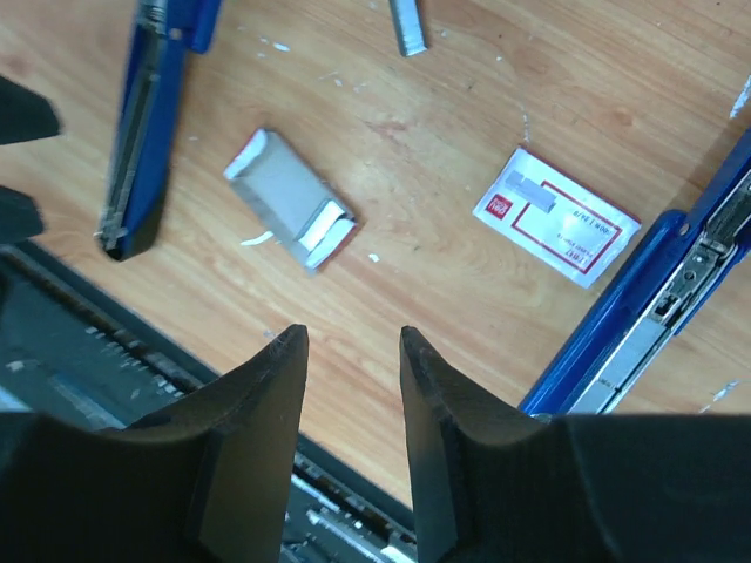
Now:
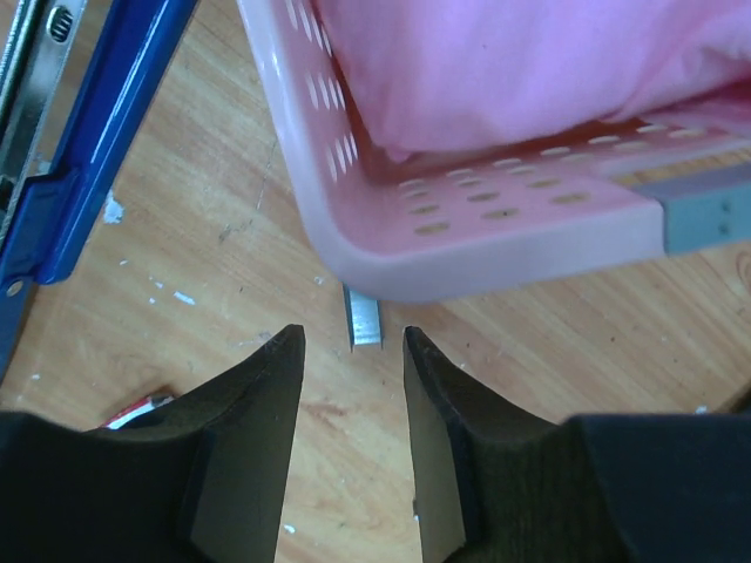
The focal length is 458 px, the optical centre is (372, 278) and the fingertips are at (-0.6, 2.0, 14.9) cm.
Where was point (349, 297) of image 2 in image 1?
[396, 12]
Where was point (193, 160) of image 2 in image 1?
out of view
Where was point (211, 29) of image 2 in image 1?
out of view
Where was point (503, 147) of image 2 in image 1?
out of view
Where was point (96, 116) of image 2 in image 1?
out of view
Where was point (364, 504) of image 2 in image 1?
[432, 223]
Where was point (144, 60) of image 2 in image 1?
out of view
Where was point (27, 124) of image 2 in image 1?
out of view
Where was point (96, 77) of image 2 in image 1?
out of view
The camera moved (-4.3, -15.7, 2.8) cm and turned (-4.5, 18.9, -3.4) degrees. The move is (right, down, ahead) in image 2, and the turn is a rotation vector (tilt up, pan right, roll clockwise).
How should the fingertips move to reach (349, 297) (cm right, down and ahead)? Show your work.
Match in image 1: (396, 12)
Lens distortion: small
Corrected for the turn = (396, 12) rotated by (4.5, -18.9, 3.4) degrees = (257, -51)
Disparity in y = -51 - 297 = -348 px
Pixels from centre = -51 - 278 = -329 px
Depth = (focal length · move down - pixels from centre · move ahead) / disparity = (458 · (-15.7) - (-329) · 2.8) / (-348) = (-7190.6 - (-921.2)) / (-348) = -6269.4 / (-348) = 18.0 cm
Right of the camera = (x - centre x) · depth / focal length = (349 - 372) · 18.0 / 458 = -0.9 cm
Down from the camera = (y - centre y) · depth / focal length = (297 - 278) · 18.0 / 458 = 0.7 cm
From the fingertips = (right, down, depth) - fingertips = (-0.9, 0.7, 18.0) - (-0.6, 2.0, 14.9) = (-0.3, -1.3, 3.1) cm
Between the fingers? no
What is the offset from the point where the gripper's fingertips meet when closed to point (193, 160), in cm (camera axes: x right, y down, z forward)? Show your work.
Match in image 1: out of view, so can't triangulate
Depth by eye ≈ 16.3 cm
Right of the camera = (x - centre x) · depth / focal length = (193 - 372) · 16.3 / 458 = -6.4 cm
Down from the camera = (y - centre y) · depth / focal length = (160 - 278) · 16.3 / 458 = -4.2 cm
From the fingertips = (right, down, depth) - fingertips = (-6.4, -4.2, 16.3) - (-0.6, 2.0, 14.9) = (-5.8, -6.2, 1.4) cm
Between the fingers? no
